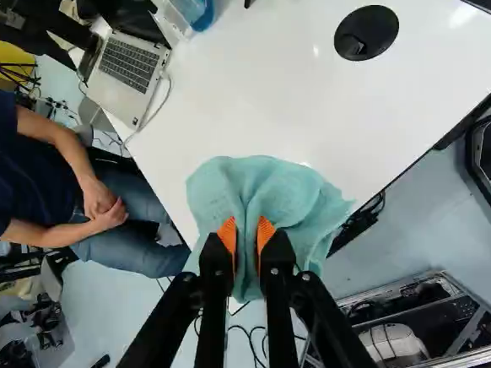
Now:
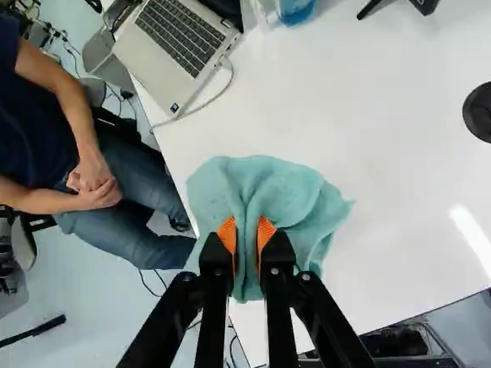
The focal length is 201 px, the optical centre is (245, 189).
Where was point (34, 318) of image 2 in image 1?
[82, 365]
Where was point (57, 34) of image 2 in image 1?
[58, 105]
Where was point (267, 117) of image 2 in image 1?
[201, 104]
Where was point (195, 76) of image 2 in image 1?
[144, 92]
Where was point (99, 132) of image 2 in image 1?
[96, 166]
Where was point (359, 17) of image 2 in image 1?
[246, 6]
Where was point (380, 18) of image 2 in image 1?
[262, 1]
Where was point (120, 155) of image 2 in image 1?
[115, 181]
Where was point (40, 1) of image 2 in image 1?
[39, 82]
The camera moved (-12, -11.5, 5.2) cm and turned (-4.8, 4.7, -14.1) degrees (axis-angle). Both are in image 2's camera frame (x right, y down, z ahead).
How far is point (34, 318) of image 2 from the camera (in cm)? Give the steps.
In image 1: (82, 365)
Lens distortion: too large to triangulate
Depth by eye ≈ 189.5 cm
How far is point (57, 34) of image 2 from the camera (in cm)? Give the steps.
In image 1: (58, 105)
Lens distortion: too large to triangulate
Depth by eye ≈ 215.2 cm
